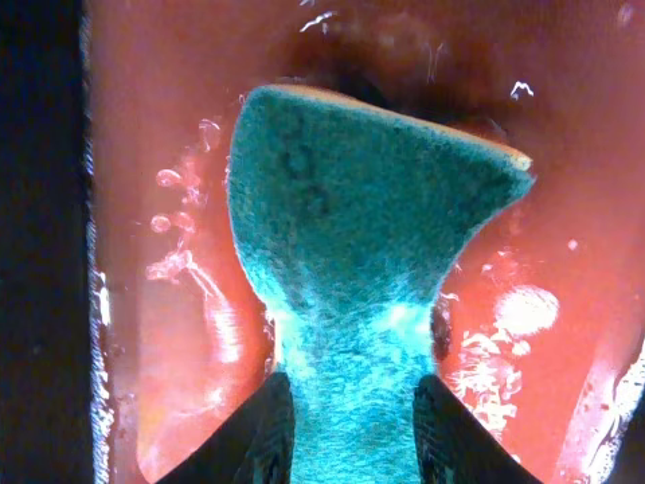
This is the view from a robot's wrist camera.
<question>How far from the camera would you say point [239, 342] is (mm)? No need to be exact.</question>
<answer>144</answer>
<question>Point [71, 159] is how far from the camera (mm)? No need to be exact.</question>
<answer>123</answer>
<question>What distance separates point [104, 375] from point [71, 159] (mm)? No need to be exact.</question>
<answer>75</answer>
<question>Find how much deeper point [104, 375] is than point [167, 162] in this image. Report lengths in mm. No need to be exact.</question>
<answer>25</answer>
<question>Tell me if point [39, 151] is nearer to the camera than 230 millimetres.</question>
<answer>yes</answer>
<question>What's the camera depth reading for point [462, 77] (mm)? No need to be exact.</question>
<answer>111</answer>
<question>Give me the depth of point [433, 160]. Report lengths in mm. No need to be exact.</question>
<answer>82</answer>
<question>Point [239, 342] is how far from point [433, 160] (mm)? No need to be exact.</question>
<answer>92</answer>
